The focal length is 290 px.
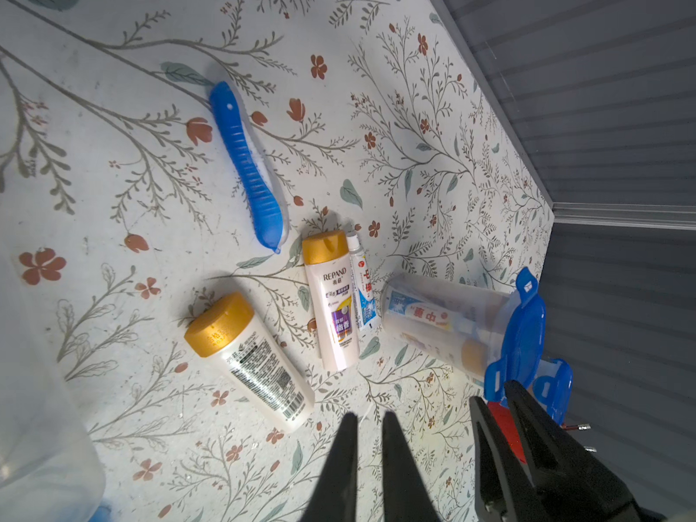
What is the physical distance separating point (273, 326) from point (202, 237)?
8.6 centimetres

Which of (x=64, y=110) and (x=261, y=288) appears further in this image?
(x=261, y=288)

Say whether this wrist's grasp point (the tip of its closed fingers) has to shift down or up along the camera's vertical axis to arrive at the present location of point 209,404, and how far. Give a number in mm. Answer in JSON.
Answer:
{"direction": "down", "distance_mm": 48}

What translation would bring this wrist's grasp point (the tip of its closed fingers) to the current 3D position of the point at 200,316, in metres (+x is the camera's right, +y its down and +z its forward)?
(-0.104, -0.016, 0.107)

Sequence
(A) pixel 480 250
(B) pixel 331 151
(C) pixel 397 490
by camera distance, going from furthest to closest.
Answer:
(A) pixel 480 250
(B) pixel 331 151
(C) pixel 397 490

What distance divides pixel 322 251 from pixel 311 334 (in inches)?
3.13

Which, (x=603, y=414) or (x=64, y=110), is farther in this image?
(x=603, y=414)

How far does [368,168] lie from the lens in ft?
0.938

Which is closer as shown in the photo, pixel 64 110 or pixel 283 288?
pixel 64 110

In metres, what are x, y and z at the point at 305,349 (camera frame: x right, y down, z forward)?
(-0.038, 0.076, 0.270)

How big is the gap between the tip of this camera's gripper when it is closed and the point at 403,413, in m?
0.332

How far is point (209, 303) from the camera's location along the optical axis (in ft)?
0.689

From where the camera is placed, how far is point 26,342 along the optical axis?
6.19 inches

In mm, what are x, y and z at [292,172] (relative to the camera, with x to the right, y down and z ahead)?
(-44, -66, 236)

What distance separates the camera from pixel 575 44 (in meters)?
0.342

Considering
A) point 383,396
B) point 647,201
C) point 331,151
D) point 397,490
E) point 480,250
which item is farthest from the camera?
point 647,201

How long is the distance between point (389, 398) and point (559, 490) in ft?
0.704

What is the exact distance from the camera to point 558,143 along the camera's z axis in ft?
1.703

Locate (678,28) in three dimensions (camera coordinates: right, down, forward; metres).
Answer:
(0.350, -0.231, 0.287)

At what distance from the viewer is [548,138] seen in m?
0.514

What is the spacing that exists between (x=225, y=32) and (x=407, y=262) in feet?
0.842

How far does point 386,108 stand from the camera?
29.0cm

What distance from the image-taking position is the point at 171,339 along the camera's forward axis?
198 millimetres

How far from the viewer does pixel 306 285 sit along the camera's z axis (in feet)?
0.851

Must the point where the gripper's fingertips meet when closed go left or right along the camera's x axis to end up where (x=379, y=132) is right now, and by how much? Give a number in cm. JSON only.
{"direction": "right", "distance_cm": 2.5}

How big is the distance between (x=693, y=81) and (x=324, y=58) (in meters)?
0.451

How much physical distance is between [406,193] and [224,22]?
212 mm
